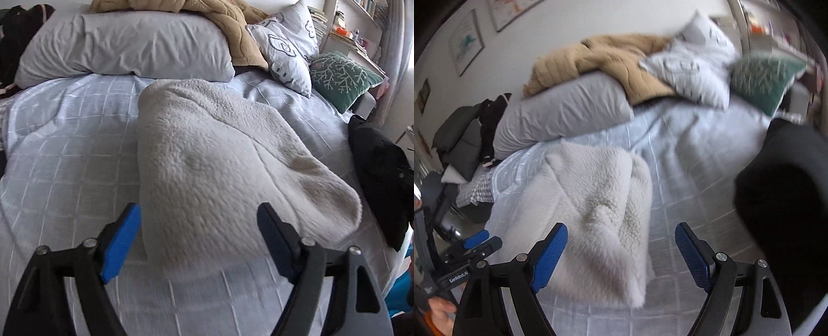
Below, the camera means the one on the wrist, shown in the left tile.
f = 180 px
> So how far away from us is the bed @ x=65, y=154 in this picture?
I'd estimate 0.288 m.
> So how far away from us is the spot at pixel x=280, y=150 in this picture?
I'd estimate 0.241 m.
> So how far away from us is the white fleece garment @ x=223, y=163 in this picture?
I'd estimate 0.179 m.
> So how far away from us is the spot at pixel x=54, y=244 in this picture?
I'd estimate 0.184 m.
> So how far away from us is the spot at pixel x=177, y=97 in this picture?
I'd estimate 0.258 m.
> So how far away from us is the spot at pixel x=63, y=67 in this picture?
I'd estimate 0.354 m.
